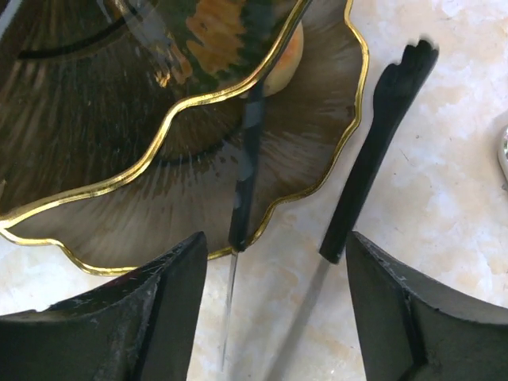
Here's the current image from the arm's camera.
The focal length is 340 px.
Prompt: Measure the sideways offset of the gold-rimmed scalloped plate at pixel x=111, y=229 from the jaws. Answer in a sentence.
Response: The TCP must translate sideways to align with the gold-rimmed scalloped plate at pixel x=111, y=229, by 9.3 cm left.

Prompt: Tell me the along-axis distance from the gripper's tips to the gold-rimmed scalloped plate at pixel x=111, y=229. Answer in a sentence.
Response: The forward offset of the gold-rimmed scalloped plate at pixel x=111, y=229 from the gripper's fingertips along the tool axis is 2.7 cm.

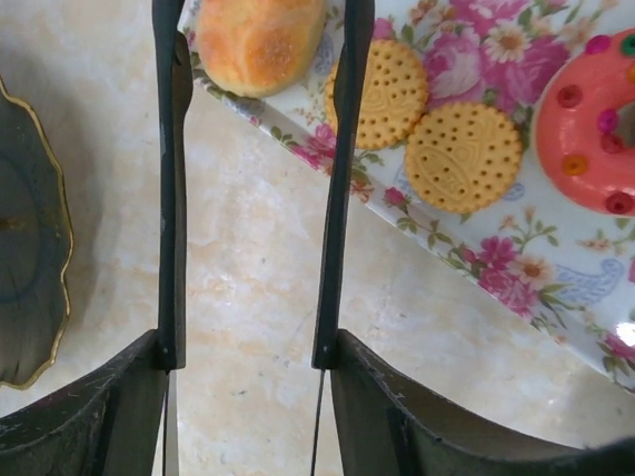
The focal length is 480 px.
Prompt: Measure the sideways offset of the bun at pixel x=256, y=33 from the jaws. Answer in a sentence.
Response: The TCP must translate sideways to align with the bun at pixel x=256, y=33, by 0.2 cm right.

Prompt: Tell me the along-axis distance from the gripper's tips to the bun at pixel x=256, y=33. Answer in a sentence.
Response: The forward offset of the bun at pixel x=256, y=33 from the gripper's fingertips along the tool axis is 13.9 cm.

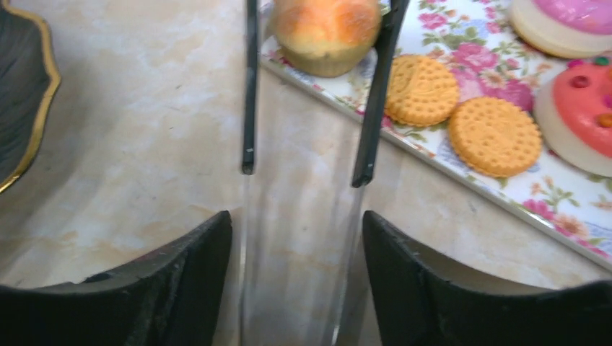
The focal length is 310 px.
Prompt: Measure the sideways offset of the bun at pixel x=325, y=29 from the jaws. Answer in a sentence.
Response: The TCP must translate sideways to align with the bun at pixel x=325, y=29, by 1.5 cm right.

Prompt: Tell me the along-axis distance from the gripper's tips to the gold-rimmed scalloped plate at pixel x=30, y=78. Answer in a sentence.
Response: The forward offset of the gold-rimmed scalloped plate at pixel x=30, y=78 from the gripper's fingertips along the tool axis is 4.9 cm.

